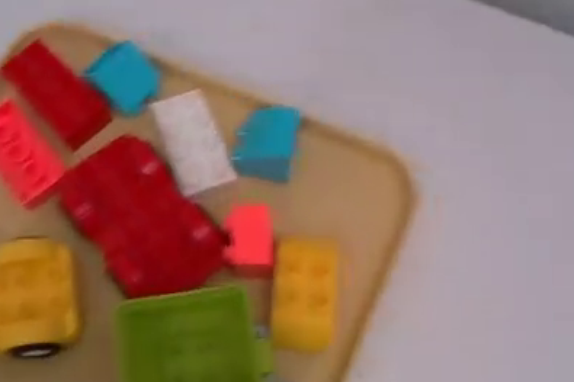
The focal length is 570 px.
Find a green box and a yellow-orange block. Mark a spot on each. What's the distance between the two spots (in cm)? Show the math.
Green box: pixel (186, 344), depth ≈ 28.3 cm
Yellow-orange block: pixel (305, 285), depth ≈ 30.1 cm
Gap across the image ≈ 6.8 cm
Depth gap = 30.1 − 28.3 = 1.8 cm
Straight-line distance = √(gap across the image² + depth gap²) = √(6.8² + 1.8²) = 7.0 cm
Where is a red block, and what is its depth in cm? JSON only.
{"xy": [5, 134], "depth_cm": 33.0}
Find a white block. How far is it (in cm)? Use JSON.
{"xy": [195, 148], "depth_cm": 33.1}
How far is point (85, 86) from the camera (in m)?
0.34
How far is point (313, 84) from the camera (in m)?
0.35
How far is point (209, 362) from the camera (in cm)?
27.8
